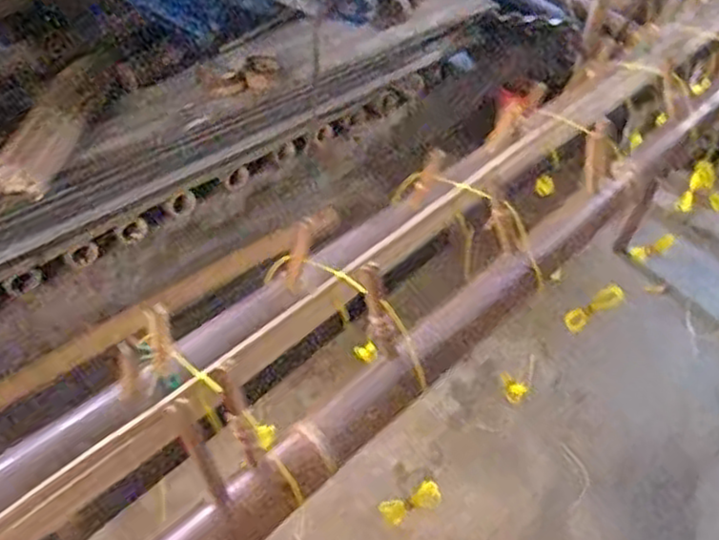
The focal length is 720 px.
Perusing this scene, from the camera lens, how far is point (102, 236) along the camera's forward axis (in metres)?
1.63

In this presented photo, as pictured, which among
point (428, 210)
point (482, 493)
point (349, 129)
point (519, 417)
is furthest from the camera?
point (349, 129)

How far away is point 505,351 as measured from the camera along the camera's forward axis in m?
1.75

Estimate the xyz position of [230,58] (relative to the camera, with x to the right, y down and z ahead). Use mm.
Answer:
(-297, -486, 1653)

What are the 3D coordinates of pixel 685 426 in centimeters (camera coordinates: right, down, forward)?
(76.4, 36.8, 168.8)

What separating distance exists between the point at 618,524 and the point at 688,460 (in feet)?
0.89

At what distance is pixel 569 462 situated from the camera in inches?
61.56

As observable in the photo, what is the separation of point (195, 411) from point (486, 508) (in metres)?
1.02

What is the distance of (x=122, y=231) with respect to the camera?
5.444 feet

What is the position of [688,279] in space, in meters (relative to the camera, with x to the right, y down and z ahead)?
(0.865, 0.024, 1.887)

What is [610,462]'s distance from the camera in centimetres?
156.9

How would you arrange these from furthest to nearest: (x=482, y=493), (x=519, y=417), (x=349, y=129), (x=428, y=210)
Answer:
1. (x=349, y=129)
2. (x=519, y=417)
3. (x=482, y=493)
4. (x=428, y=210)

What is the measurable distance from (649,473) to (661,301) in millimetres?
511

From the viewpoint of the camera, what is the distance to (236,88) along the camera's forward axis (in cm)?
168.1

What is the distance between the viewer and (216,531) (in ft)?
1.61

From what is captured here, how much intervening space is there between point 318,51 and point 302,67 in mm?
57

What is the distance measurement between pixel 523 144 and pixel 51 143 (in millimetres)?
1079

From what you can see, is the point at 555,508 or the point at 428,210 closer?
the point at 428,210

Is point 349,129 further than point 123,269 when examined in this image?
Yes

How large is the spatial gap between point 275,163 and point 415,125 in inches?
19.44

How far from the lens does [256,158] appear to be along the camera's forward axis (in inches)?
72.08

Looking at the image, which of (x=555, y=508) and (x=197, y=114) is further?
(x=197, y=114)

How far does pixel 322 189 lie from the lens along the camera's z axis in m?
2.08
